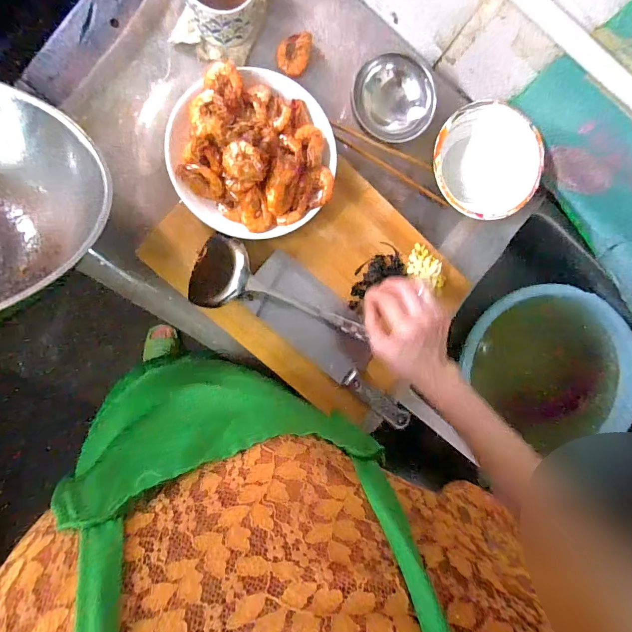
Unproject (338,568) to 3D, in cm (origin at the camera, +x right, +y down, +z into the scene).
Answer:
(1.1, 12.9, 19.0)

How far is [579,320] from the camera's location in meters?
0.696

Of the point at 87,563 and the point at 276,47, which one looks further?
the point at 276,47

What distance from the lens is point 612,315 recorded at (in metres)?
0.660

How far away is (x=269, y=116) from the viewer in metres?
0.455

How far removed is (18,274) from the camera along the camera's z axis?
1.280ft

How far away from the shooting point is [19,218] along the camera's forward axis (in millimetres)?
418

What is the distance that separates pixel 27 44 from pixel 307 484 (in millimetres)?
688

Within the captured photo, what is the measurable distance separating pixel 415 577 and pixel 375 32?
63.8cm

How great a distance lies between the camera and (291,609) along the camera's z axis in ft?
0.575

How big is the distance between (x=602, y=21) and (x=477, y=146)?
18.5cm

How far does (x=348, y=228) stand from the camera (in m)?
0.518

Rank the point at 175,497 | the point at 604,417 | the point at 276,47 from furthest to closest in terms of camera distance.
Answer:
the point at 604,417
the point at 276,47
the point at 175,497

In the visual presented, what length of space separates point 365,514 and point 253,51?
56.0cm

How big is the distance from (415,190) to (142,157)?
1.249 ft

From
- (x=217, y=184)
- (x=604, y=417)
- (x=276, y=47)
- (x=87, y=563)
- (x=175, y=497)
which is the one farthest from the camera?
(x=604, y=417)

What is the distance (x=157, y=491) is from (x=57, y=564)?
55 mm

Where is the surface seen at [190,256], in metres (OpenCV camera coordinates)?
(-0.162, -0.077, 0.484)

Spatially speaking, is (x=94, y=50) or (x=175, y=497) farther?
(x=94, y=50)

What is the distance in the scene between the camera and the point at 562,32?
1.290ft

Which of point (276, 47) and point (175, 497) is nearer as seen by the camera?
point (175, 497)

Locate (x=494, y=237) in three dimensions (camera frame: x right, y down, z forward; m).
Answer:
(0.274, -0.120, 0.571)

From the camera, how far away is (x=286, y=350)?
0.510 m
